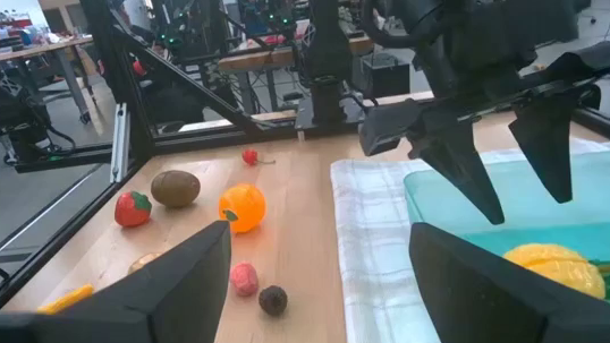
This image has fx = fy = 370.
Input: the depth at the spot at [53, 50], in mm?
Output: 3637
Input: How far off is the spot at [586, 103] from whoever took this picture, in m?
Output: 0.576
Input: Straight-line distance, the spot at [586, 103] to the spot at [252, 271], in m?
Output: 0.573
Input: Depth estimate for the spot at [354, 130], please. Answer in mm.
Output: 653
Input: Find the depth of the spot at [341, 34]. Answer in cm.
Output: 59.9
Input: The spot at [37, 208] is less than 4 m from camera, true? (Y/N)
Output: Y
